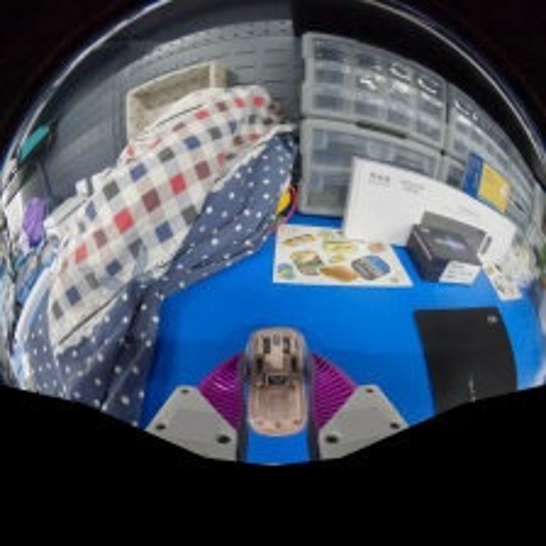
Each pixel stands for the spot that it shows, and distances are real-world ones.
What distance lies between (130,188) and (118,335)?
154mm

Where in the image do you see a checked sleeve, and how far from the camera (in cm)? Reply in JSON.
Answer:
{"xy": [152, 208], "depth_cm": 19.4}

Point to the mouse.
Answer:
(279,366)

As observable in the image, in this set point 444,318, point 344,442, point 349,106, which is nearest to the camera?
point 344,442

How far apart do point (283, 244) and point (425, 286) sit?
24.4 centimetres

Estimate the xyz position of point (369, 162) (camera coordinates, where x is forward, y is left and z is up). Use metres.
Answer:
(0.279, -0.151, 0.174)

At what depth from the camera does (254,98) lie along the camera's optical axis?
0.277 metres

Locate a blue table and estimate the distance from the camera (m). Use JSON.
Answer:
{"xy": [366, 313], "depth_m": 0.244}

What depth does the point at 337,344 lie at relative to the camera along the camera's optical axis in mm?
214

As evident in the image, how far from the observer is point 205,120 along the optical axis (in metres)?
0.216

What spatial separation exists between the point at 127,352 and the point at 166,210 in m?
0.160

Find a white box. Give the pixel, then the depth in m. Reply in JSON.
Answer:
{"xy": [420, 210], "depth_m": 0.296}

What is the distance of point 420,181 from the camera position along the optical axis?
26.5cm

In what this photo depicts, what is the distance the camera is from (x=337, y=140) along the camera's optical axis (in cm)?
30.2

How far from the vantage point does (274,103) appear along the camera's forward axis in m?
0.312

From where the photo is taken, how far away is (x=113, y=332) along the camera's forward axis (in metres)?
0.171

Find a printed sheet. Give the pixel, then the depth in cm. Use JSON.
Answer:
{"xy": [337, 254], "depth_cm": 32.6}

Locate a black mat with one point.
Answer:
(478,349)

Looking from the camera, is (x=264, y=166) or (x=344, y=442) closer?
(x=344, y=442)

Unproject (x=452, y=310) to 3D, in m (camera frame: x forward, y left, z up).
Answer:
(0.233, -0.272, -0.059)

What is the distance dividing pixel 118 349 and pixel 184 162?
21.9 centimetres

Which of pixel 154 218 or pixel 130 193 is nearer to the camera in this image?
pixel 130 193

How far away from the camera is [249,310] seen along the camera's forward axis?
0.818 feet
